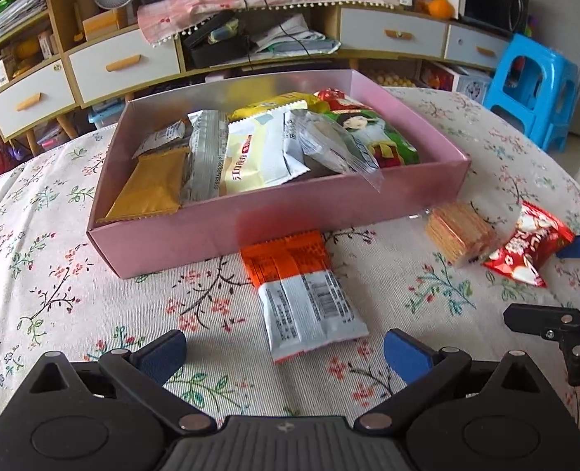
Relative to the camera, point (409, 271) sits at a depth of 17.8 centimeters.
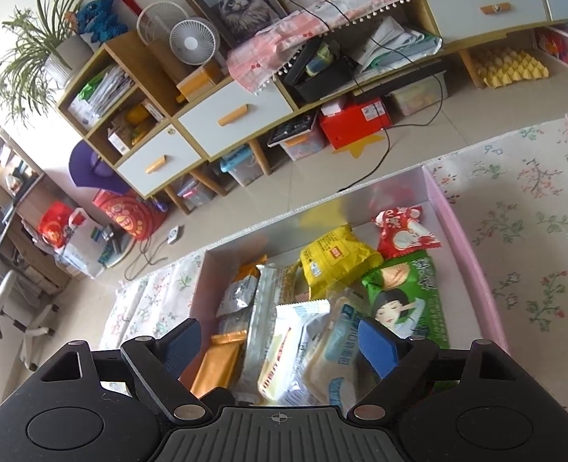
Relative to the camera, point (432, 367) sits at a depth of 7.5 centimeters.
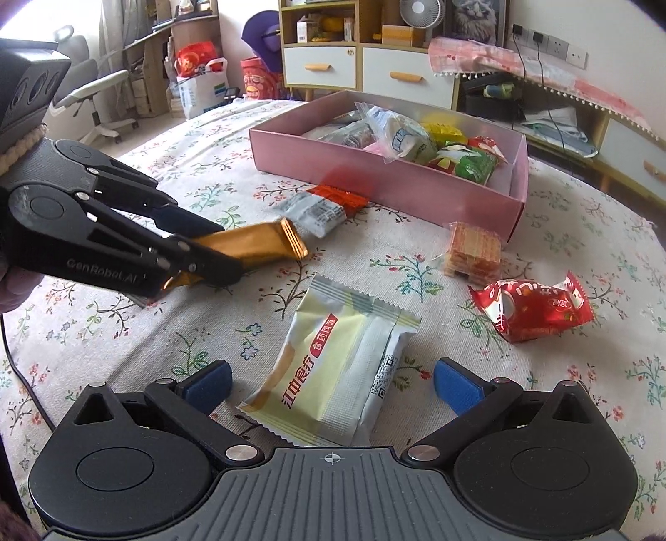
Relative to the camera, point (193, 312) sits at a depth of 17.4 centimeters.
